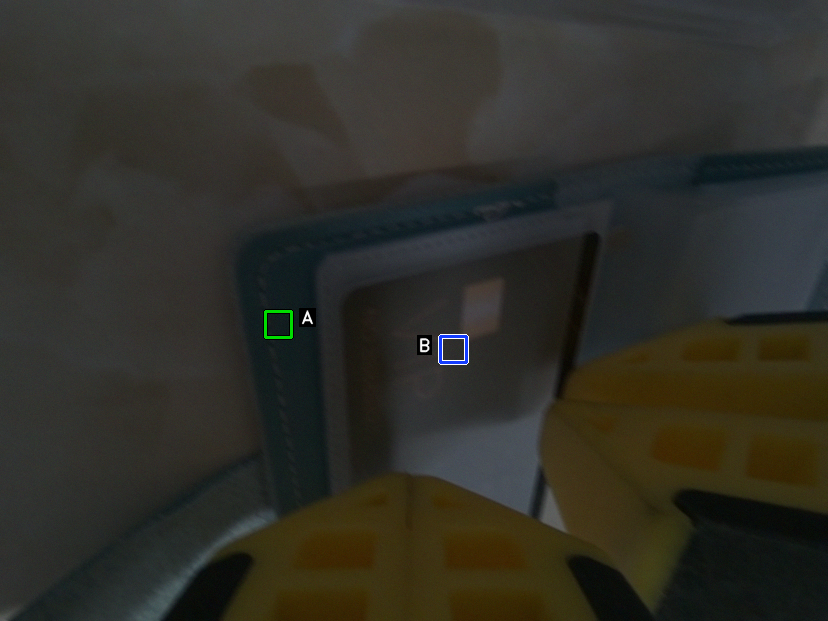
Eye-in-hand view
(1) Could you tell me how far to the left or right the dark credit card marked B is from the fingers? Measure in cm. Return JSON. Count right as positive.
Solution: {"right_cm": 0.8}
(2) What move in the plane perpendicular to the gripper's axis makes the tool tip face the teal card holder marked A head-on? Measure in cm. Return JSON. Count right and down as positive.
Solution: {"right_cm": -1.9, "down_cm": -3.8}
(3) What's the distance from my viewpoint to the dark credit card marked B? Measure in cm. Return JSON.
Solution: {"result_cm": 9.1}
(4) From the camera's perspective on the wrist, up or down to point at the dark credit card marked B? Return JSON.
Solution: {"result": "up"}
